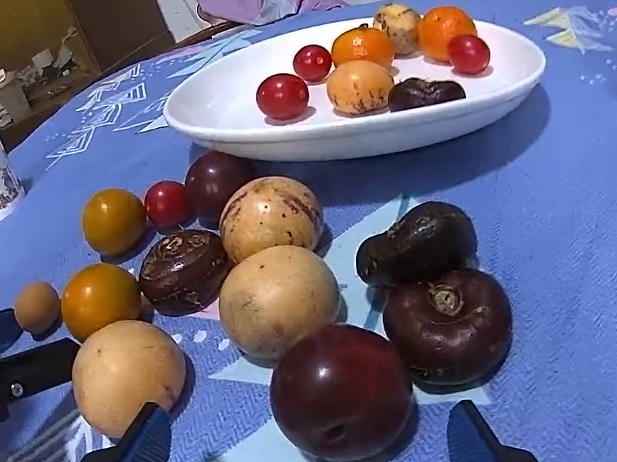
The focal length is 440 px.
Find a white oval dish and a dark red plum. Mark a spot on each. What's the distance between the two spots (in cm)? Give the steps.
White oval dish: pixel (237, 119), depth ≈ 29.5 cm
Dark red plum: pixel (340, 391), depth ≈ 11.0 cm
Difference across the image ≈ 16.1 cm
Depth difference = 29.5 − 11.0 = 18.5 cm
Straight-line distance = √(difference across the image² + depth difference²) = √(16.1² + 18.5²) = 24.5 cm
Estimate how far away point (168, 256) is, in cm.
18.5
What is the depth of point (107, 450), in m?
0.086
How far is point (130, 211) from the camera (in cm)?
22.2
